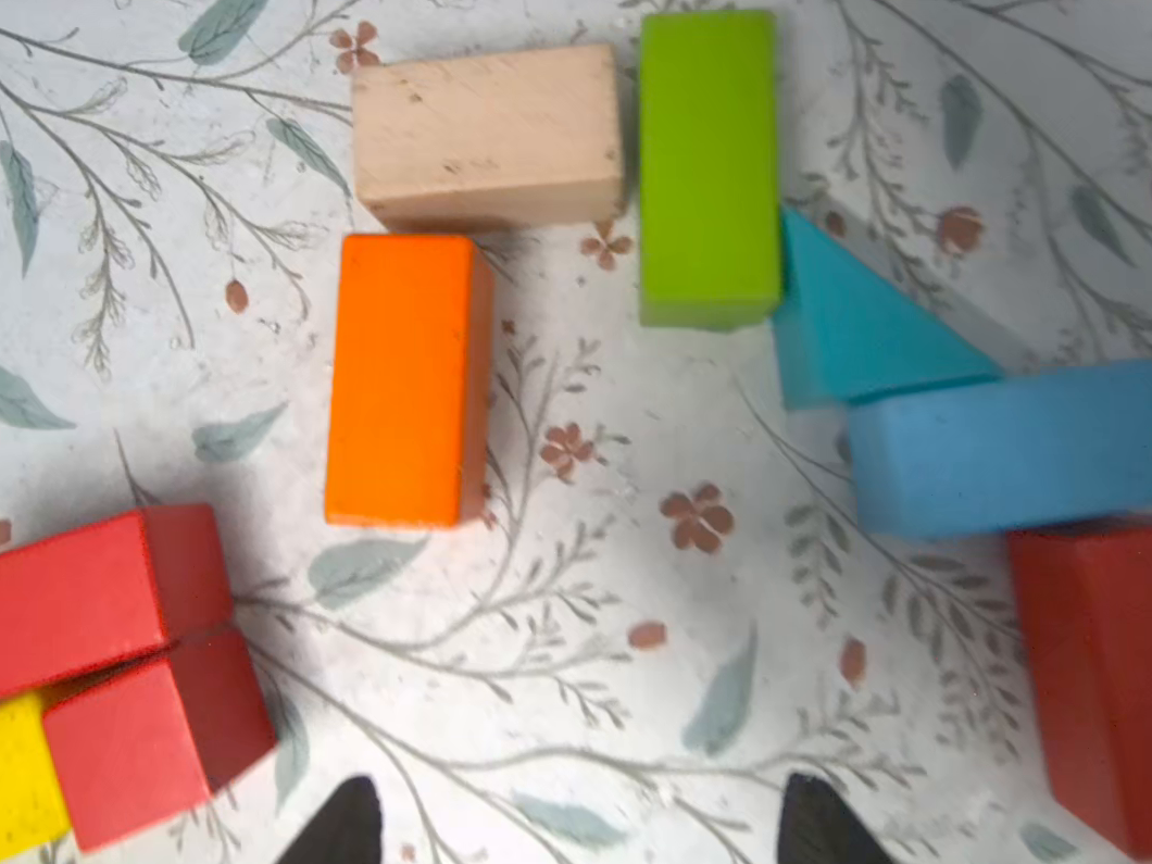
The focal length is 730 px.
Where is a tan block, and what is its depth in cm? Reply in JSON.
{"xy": [486, 134], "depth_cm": 16.1}
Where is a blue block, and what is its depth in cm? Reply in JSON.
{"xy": [1012, 449], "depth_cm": 15.0}
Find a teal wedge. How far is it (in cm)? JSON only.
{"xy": [856, 332], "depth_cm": 15.3}
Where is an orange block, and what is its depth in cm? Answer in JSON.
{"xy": [411, 378], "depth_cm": 15.6}
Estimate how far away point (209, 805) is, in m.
0.18
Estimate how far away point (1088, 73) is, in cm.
18.5
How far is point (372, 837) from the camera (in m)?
0.08
